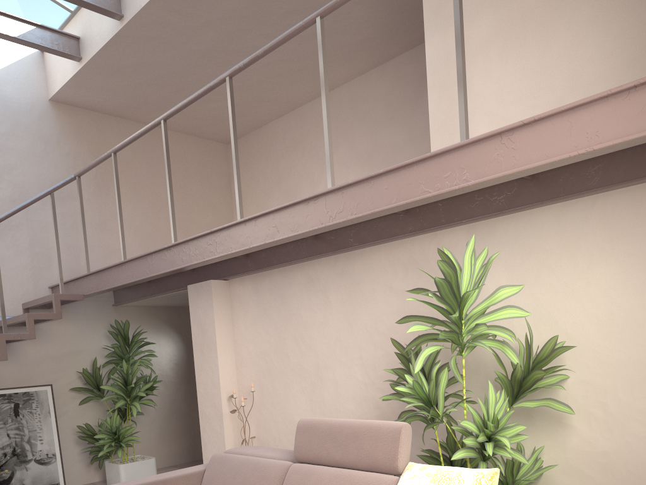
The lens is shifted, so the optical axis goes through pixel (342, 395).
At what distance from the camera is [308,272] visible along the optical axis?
4450mm

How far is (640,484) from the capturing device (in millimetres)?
2925

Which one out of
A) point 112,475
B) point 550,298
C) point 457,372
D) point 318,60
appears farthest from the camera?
point 112,475

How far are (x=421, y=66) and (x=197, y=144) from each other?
3.32 meters

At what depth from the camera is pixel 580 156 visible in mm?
2284

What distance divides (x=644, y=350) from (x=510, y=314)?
2.33 ft

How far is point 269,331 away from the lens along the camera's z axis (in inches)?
191

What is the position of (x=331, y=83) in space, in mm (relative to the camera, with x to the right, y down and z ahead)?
(-120, -3443, 6309)

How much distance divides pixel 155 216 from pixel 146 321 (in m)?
1.32

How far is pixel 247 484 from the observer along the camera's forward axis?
347cm

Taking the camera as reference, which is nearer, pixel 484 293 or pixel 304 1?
pixel 484 293

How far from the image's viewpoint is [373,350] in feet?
13.4

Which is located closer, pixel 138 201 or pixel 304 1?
pixel 304 1

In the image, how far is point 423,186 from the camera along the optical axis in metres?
2.81

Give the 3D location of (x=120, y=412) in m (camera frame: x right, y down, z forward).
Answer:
(-2.52, 0.20, 6.51)

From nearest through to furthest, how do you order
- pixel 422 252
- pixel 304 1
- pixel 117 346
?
pixel 422 252 → pixel 304 1 → pixel 117 346

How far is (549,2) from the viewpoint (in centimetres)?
308

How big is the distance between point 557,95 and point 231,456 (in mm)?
2843

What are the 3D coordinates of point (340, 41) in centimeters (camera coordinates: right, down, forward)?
(-2, -338, 548)

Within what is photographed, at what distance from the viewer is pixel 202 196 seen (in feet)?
25.0

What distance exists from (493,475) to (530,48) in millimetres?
2405

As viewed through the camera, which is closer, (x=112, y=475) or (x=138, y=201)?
(x=112, y=475)

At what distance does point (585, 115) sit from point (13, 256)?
5807mm
